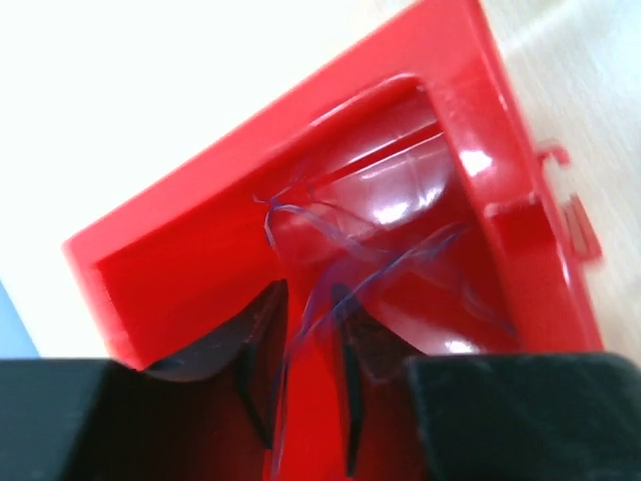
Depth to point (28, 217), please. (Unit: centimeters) 28.0
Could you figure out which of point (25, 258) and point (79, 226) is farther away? point (25, 258)
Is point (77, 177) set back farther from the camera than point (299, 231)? yes
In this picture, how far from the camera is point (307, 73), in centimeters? 14.7
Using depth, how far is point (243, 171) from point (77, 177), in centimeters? 20.8
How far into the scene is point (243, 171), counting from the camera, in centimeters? 8.0
